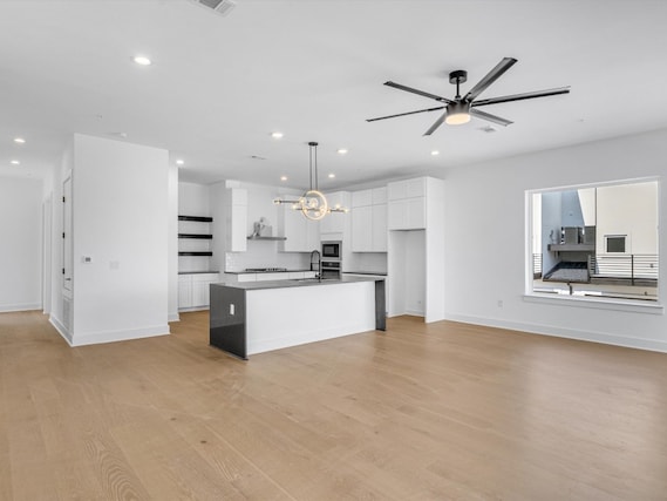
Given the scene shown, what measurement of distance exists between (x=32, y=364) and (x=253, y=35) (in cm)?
435

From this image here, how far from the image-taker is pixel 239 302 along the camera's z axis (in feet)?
16.0

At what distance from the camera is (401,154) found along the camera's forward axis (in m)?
6.34

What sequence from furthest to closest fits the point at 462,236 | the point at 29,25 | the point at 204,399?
the point at 462,236, the point at 204,399, the point at 29,25

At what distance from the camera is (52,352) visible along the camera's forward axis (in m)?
4.98

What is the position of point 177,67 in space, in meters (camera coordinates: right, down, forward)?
(-1.33, -1.56, 3.35)

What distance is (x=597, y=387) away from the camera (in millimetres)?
3710

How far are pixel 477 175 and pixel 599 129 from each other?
84.9 inches

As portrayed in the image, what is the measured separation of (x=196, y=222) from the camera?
893cm

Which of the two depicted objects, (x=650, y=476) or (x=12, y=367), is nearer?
(x=650, y=476)

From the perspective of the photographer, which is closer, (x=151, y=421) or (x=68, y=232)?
(x=151, y=421)

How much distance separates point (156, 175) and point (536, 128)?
5400 millimetres

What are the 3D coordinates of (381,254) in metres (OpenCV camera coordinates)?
(1.06, 0.08, 8.58)

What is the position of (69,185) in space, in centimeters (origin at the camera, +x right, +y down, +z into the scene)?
(-374, -91, 557)

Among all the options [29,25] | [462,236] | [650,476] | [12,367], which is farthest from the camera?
[462,236]

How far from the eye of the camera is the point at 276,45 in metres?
2.99

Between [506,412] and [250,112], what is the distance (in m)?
3.91

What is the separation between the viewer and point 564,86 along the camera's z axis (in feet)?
12.2

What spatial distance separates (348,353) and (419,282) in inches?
137

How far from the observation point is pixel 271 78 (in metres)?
3.56

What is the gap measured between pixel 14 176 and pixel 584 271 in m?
11.1

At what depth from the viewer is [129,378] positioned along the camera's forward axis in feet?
13.1
